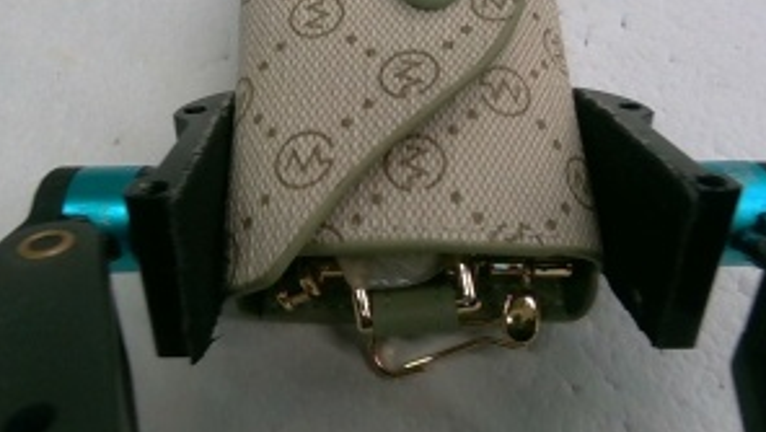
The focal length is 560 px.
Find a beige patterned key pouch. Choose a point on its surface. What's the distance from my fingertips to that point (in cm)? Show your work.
Where the fingertips would meet: pixel (405, 195), depth ≈ 11.2 cm
Beige patterned key pouch: pixel (410, 156), depth ≈ 7.8 cm
Forward = object depth - fingertip depth = 7.8 - 11.2 = -3.4 cm
Right of the fingertips ≈ -0.2 cm
Down from the fingertips ≈ -0.7 cm
Total distance = √(forward² + right² + down²) = √((-3.4)² + (-0.2)² + (-0.7)²) = 3.5 cm
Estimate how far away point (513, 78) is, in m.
0.084
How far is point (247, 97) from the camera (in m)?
0.081
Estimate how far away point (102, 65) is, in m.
0.112
